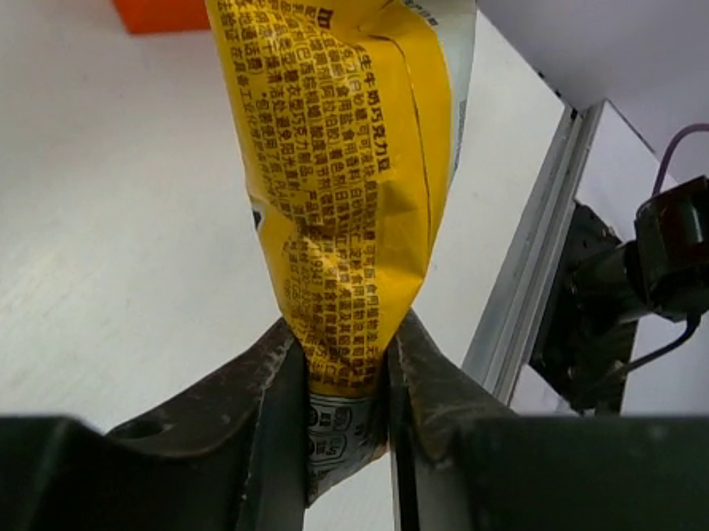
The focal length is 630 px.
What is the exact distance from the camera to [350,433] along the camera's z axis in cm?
12.1

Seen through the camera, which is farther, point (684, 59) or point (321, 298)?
point (684, 59)

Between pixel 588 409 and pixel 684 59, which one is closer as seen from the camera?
pixel 588 409

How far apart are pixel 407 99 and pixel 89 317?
25.2cm

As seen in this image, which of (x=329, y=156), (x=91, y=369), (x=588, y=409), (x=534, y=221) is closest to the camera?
(x=329, y=156)

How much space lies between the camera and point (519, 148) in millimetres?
581

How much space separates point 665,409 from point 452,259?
271 mm

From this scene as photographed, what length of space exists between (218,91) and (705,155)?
1.926ft

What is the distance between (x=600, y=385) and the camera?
51.1 centimetres

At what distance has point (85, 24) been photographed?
0.363 m

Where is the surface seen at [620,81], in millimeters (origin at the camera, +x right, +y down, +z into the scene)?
(300, -207, 685)

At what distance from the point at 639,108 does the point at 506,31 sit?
7.01 inches

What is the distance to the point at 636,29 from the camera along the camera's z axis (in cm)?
63.7

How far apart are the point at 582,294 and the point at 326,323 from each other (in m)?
0.457

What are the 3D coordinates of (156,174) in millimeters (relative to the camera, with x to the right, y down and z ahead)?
(-112, -52, 355)

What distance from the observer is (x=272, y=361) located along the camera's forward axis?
105 mm

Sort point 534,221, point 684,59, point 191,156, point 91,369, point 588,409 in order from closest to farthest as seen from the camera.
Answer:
point 91,369 < point 191,156 < point 588,409 < point 534,221 < point 684,59

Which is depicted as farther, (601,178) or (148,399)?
(601,178)

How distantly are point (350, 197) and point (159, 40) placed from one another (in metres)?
0.336

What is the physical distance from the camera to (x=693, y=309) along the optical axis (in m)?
0.453

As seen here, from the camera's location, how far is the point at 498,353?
46.6 cm

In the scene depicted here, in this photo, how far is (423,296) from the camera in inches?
17.36

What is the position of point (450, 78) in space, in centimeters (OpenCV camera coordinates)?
(1.7, -3.3, 11.0)
